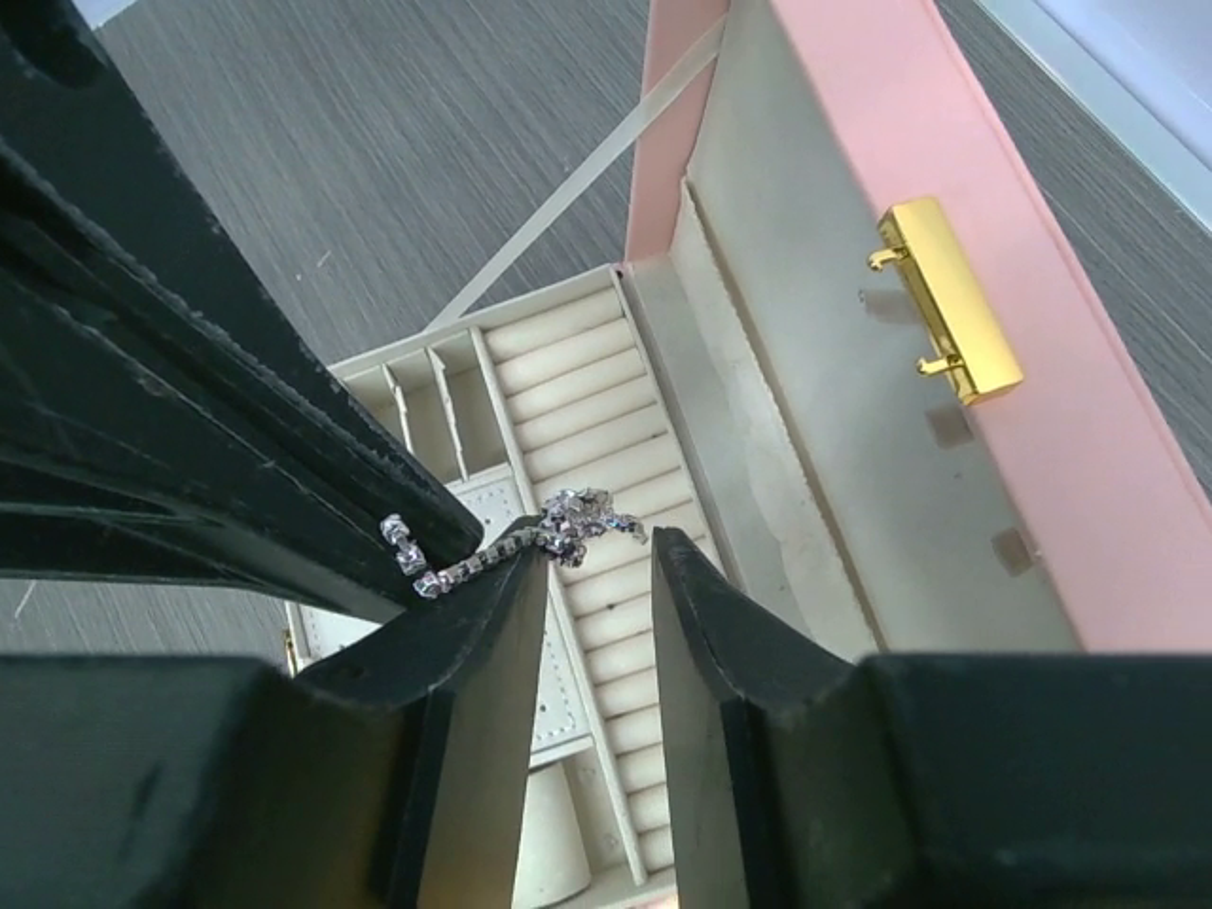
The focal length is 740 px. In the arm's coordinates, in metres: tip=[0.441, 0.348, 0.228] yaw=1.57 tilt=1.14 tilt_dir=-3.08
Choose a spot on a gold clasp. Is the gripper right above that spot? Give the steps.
Gold clasp: pixel (978, 364)
Spot straight below the gripper: (595, 543)
Error right in the image: about 0.060 m
Error up in the image: about 0.019 m
Image right, in the arm's axes = (cos(yaw), sin(yaw)) = (cos(1.57), sin(1.57)) = (0.001, 1.000)
Image up, in the arm's axes = (-sin(yaw), cos(yaw)) = (-1.000, 0.001)
Move = error right * image right + error up * image up = 0.060 * (0.001, 1.000) + 0.019 * (-1.000, 0.001) = (-0.019, 0.060) m
Target = tip + move = (0.441, 0.348) + (-0.019, 0.060) = (0.422, 0.408) m
Length of the move = sqrt((-0.019)^2 + 0.060^2) = 0.063 m
Lined up (within 0.02 m)? 0.063 >= 0.02, so no
